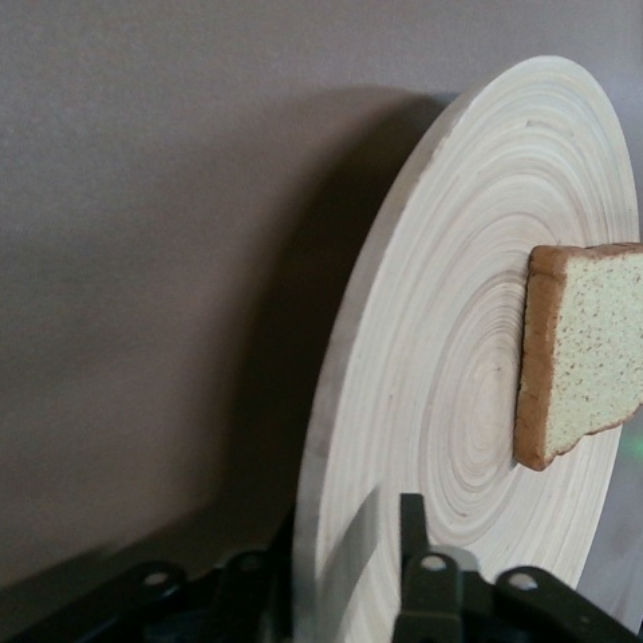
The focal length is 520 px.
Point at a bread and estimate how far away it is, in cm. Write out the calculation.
Pixel: (604, 307)
Edge pixels: (592, 432), (609, 244)
Span in pixels = √((609 - 592)² + (432 - 244)²) = 189 px
Actual span ≈ 10.6 cm
Distance from the camera = focal length × actual span / span in pixels = 520 × 10.6 / 189 = 29.2 cm
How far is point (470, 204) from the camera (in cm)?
17.6
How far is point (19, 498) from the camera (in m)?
0.102
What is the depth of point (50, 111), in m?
0.097
